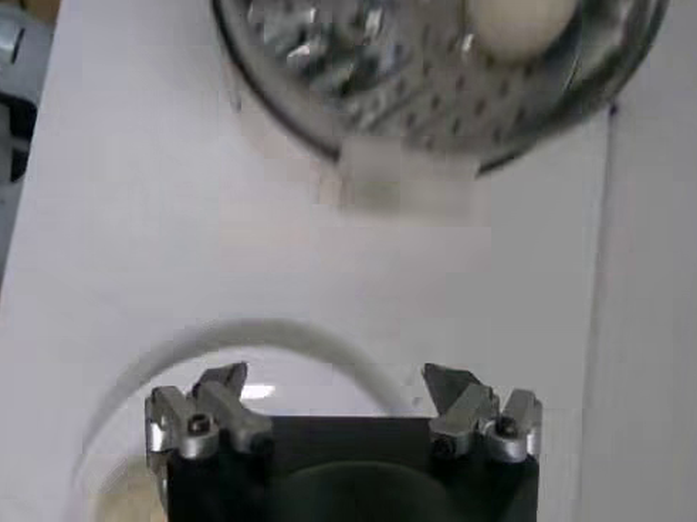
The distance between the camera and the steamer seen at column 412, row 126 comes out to 13.3 inches.
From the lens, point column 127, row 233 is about 16.8 inches away.
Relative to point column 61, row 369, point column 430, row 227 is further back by 3.5 inches.
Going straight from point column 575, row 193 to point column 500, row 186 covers 3.6 inches.
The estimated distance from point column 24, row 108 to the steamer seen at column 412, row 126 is 35.2 inches.
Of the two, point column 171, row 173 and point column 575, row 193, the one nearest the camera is point column 171, row 173.
